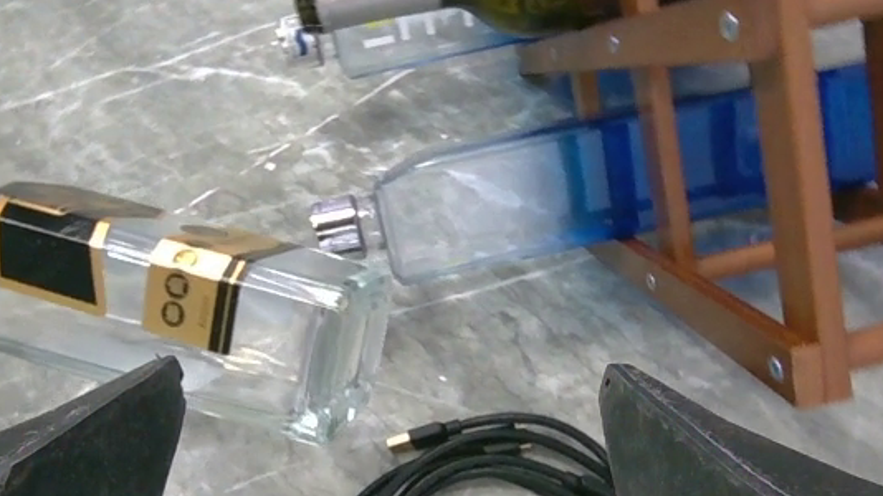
<question>From the camera's view, can you rule out the silver cap at (336, 220) being to the left of the bottle at (53, 273)?
A. yes
B. no</question>
<answer>A</answer>
<question>Suppose a robot drags the bottle at (53, 273) a little to the left. Relative to the image, is that away from the centre or toward the centre?
A. away from the centre
B. toward the centre</question>
<answer>A</answer>
